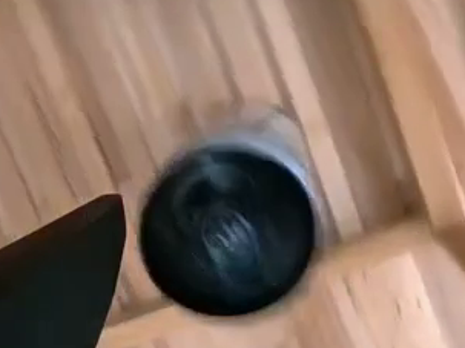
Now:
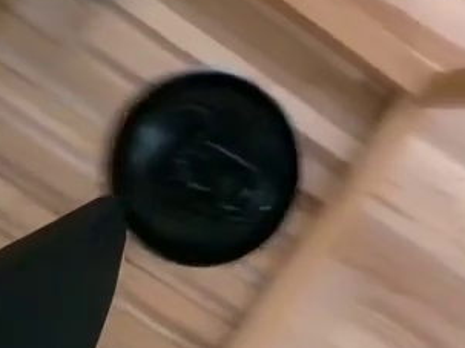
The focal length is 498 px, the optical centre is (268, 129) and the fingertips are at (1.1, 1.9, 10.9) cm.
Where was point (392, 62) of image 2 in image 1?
[431, 177]
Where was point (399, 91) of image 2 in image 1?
[423, 209]
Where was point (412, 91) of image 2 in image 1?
[432, 217]
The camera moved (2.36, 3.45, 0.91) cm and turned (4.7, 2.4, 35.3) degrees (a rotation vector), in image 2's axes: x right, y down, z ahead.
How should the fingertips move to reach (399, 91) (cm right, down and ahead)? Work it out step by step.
Same point in image 1: (423, 209)
Lens distortion: small
Corrected for the turn = (423, 209) rotated by (-4.7, -2.4, -35.3) degrees = (432, 149)
Disparity in y = 149 - 91 = 58 px
Pixels from centre = 149 - 129 = 20 px
Depth = (focal length · move down - pixels from centre · move ahead) / disparity = (498 · 3.45 - 20 · 0.91) / 58 = (1718.1 - 18.2) / 58 = 1699.9 / 58 = 29.3 cm
Right of the camera = (x - centre x) · depth / focal length = (399 - 268) · 29.3 / 498 = 7.7 cm
Down from the camera = (y - centre y) · depth / focal length = (91 - 129) · 29.3 / 498 = -2.2 cm
Offset = (right, down, depth) - fingertips = (7.7, -2.2, 29.3) - (1.1, 1.9, 10.9) = (6.6, -4.1, 18.4) cm
Between the fingers? no
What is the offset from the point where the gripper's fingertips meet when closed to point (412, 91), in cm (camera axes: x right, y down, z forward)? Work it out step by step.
Same point in image 1: (432, 217)
Lens distortion: small
Corrected for the turn = (432, 217) rotated by (-4.7, -2.4, -35.3) degrees = (444, 151)
Disparity in y = 151 - 91 = 60 px
Pixels from centre = 151 - 129 = 22 px
Depth = (focal length · move down - pixels from centre · move ahead) / disparity = (498 · 3.45 - 22 · 0.91) / 60 = (1718.1 - 20.02) / 60 = 1698.08 / 60 = 28.3 cm
Right of the camera = (x - centre x) · depth / focal length = (412 - 268) · 28.3 / 498 = 8.2 cm
Down from the camera = (y - centre y) · depth / focal length = (91 - 129) · 28.3 / 498 = -2.2 cm
Offset = (right, down, depth) - fingertips = (8.2, -2.2, 28.3) - (1.1, 1.9, 10.9) = (7.1, -4.1, 17.4) cm
Between the fingers? no
